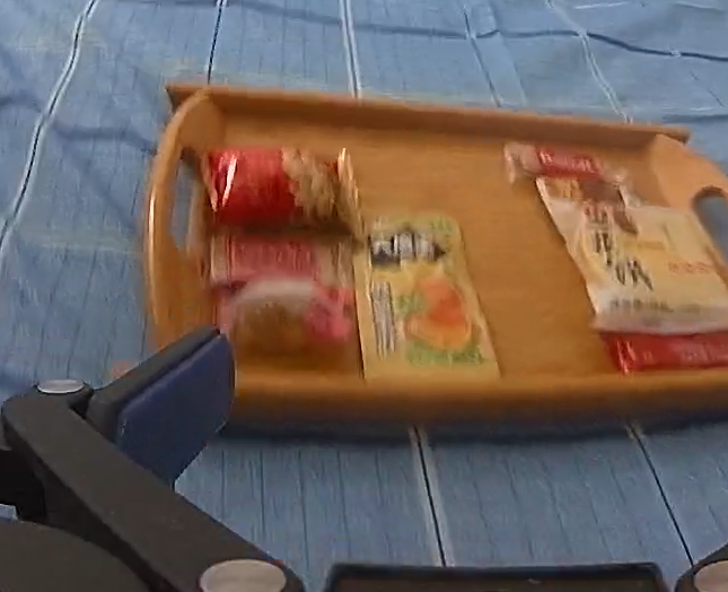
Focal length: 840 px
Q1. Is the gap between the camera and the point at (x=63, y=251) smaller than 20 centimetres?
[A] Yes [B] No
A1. [B]

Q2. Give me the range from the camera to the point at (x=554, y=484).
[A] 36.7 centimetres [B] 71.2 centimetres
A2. [A]

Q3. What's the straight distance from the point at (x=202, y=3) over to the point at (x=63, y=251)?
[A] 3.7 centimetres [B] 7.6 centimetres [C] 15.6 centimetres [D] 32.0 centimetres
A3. [D]

